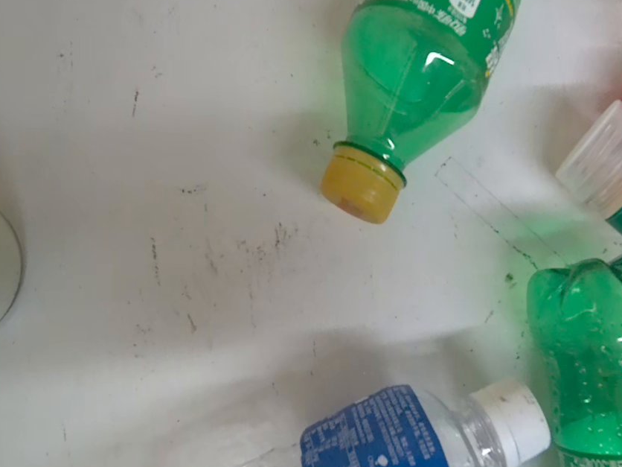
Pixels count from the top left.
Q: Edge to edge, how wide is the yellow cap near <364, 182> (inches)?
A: About 1 inch across.
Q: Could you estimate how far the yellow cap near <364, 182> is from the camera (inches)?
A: The camera is 7 inches from the yellow cap near <364, 182>.
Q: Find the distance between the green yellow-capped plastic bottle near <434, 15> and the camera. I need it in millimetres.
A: Approximately 178 millimetres.
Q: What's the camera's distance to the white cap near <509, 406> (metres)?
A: 0.19 metres or so.
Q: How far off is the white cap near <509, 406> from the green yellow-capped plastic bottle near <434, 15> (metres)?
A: roughly 0.14 metres
